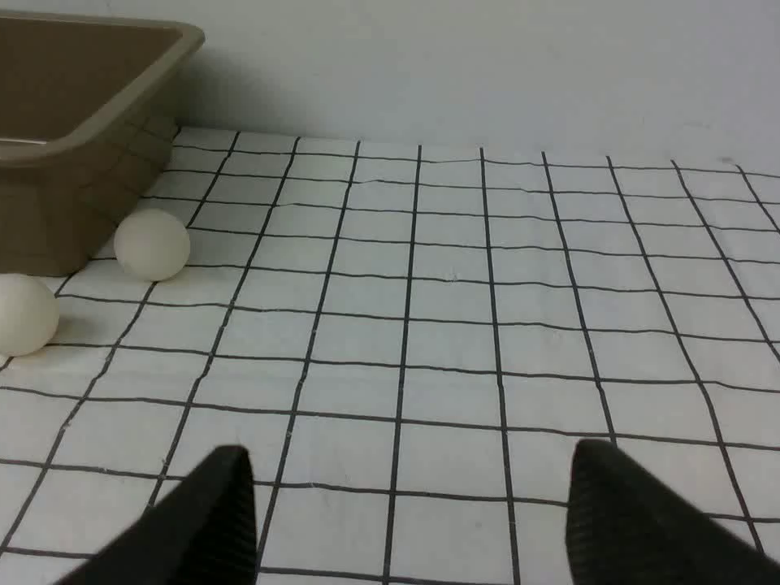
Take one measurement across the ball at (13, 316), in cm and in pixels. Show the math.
Physical size: about 4.3 cm
Endpoints: (13, 274), (13, 356)
Size in the image = 356 - 274 = 82 px
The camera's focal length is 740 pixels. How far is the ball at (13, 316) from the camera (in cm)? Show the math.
Distance = focal length * physical size / size in the image = 740 * 4.3 / 82 = 38.8 cm
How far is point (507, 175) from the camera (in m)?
0.595
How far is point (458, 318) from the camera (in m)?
0.433
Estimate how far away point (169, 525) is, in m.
0.089
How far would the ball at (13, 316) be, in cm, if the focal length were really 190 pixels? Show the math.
Distance = focal length * physical size / size in the image = 190 * 4.3 / 82 = 10.0 cm
